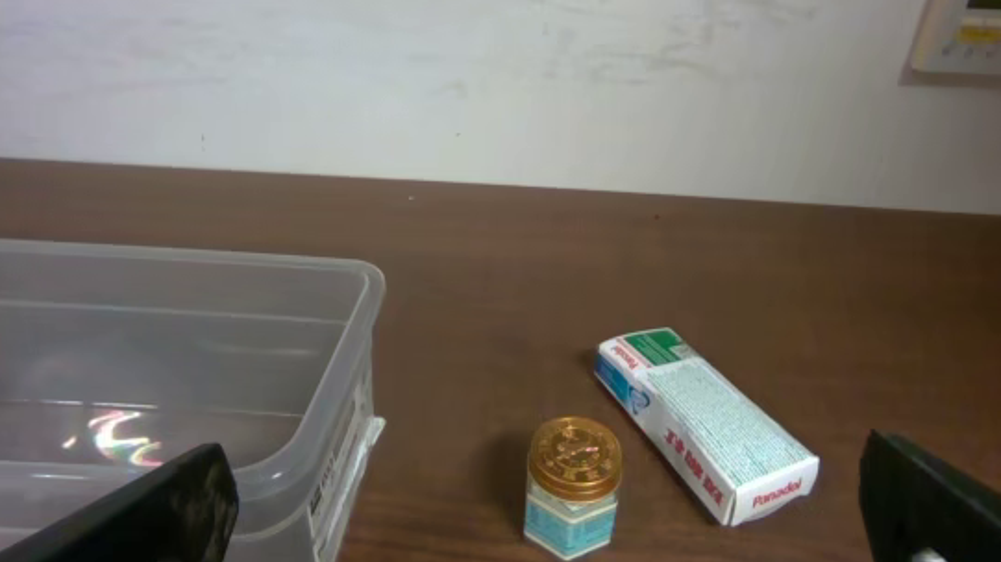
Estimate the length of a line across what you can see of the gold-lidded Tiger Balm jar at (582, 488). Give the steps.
Actual size ≈ 3.7 cm
Opposite edges: (528, 485), (617, 490)
Size in the image = sqrt((617 - 528)^2 + (490 - 485)^2) = 89 px
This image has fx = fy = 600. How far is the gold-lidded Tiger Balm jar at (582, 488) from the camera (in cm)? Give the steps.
Distance = focal length * actual size / size in the image = 600 * 3.7 / 89 = 24.9 cm
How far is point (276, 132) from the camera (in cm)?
60.8
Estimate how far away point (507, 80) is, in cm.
57.2
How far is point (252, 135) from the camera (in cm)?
61.2
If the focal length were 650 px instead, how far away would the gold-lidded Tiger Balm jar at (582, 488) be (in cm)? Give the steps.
Distance = focal length * actual size / size in the image = 650 * 3.7 / 89 = 27.0 cm
